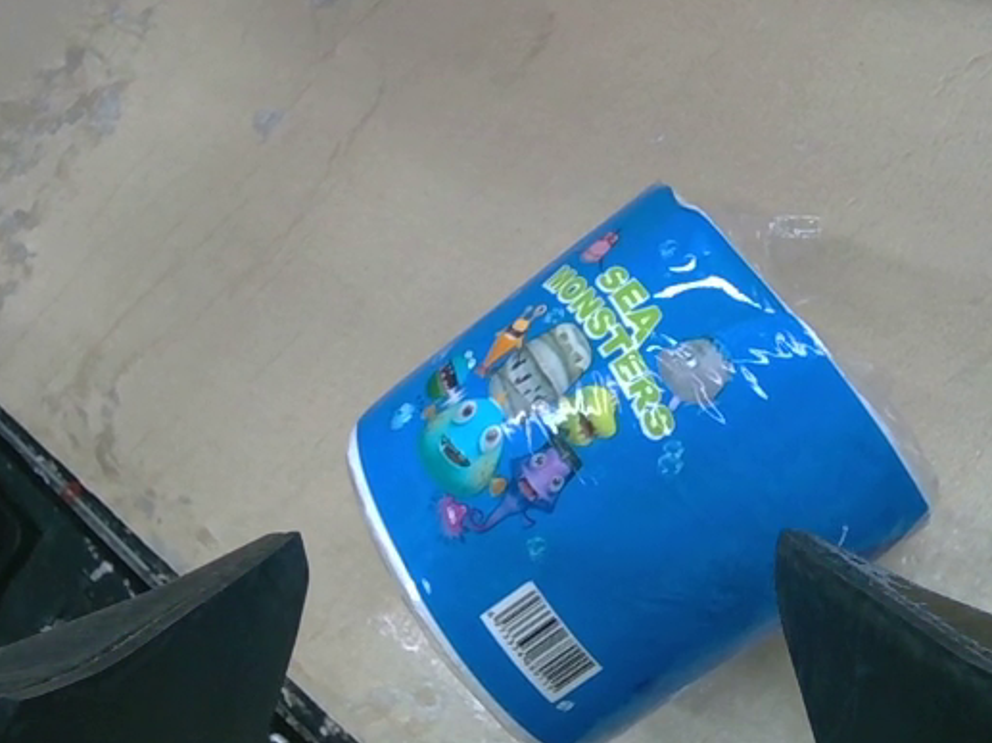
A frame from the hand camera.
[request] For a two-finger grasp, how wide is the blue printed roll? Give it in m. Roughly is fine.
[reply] 0.10
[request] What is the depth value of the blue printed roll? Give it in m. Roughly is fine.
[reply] 0.17
